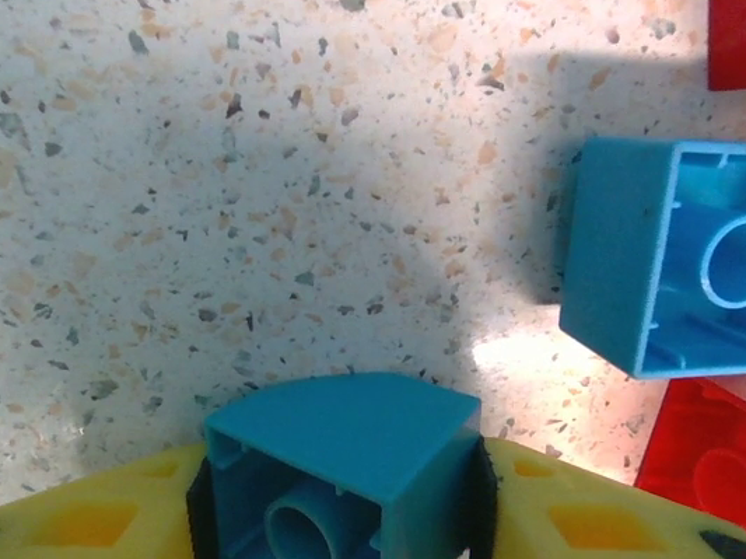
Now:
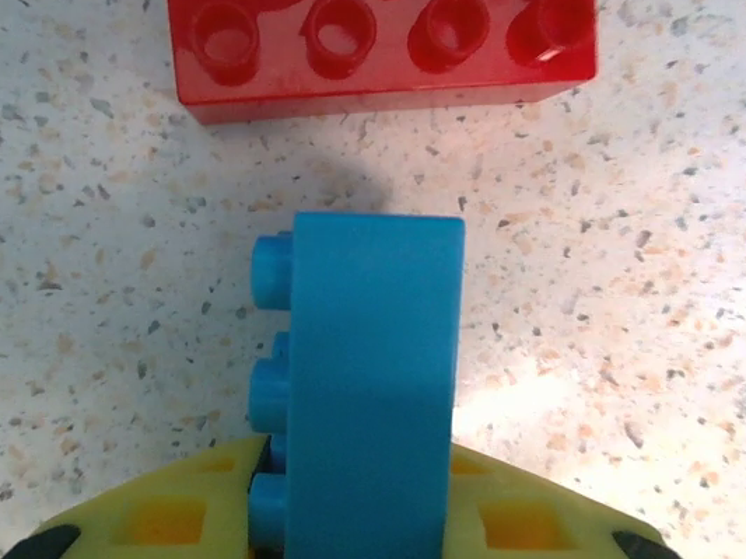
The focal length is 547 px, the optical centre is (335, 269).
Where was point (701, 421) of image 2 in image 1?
out of view
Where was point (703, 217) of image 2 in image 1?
out of view
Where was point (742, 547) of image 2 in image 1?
out of view
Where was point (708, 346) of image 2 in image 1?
out of view
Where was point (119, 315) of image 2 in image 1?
[551, 136]
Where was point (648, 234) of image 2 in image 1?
out of view
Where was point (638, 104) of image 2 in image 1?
out of view
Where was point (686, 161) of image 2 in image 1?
out of view
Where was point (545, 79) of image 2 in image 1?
out of view
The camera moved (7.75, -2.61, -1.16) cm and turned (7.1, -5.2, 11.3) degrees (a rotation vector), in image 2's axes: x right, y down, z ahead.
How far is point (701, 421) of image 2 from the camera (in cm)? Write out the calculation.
Same point in image 1: out of view, so can't triangulate
Depth ≈ 11.2 cm
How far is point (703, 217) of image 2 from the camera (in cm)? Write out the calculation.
Same point in image 1: out of view, so can't triangulate
Depth ≈ 10.7 cm
